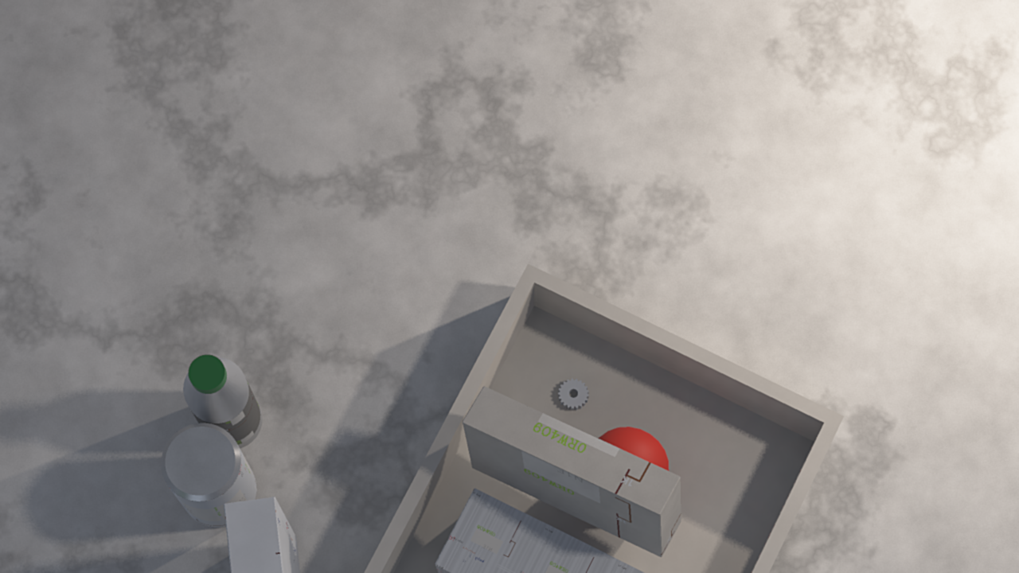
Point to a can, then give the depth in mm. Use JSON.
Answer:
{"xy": [207, 472], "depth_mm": 1882}

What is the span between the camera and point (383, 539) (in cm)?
191.3

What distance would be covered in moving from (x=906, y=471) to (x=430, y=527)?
0.42m

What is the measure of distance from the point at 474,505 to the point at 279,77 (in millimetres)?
462

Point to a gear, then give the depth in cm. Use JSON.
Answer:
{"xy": [571, 400], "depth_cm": 201.0}

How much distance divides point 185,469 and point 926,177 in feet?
2.36

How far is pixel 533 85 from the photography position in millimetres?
2109

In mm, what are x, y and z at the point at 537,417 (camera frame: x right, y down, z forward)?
(23, 107, 1865)

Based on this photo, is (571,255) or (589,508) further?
(571,255)

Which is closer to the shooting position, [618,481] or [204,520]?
[618,481]

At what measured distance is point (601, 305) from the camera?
197.0cm

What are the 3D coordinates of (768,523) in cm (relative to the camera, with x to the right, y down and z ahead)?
(22.5, 20.5, 198.7)

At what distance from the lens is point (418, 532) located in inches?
78.23

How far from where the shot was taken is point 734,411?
2016mm

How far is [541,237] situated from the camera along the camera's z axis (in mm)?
2067

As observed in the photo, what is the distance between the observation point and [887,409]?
2.02 metres

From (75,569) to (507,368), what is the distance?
0.41 metres

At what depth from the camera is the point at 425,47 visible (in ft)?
6.96
